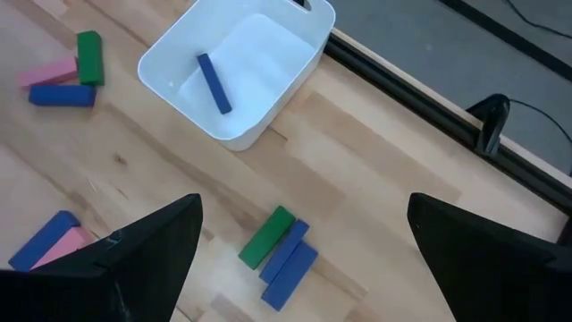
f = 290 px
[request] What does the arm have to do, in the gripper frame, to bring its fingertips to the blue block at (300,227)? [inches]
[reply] Right by 0.3 in, down by 5.0 in, forward by 6.9 in
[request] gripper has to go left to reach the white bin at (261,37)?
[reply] Yes
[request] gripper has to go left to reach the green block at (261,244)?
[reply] Yes
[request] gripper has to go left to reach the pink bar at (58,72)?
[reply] Yes
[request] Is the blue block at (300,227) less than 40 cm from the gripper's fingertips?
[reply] Yes
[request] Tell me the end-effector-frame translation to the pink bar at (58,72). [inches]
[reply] Left by 11.9 in, up by 1.2 in, forward by 11.5 in
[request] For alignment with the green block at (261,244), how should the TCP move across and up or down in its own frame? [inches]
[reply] Left by 1.4 in, down by 5.8 in
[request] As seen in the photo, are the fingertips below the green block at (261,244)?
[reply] No
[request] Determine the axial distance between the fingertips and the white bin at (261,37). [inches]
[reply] 13.0 in
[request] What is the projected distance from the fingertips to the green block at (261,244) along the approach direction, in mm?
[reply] 174 mm
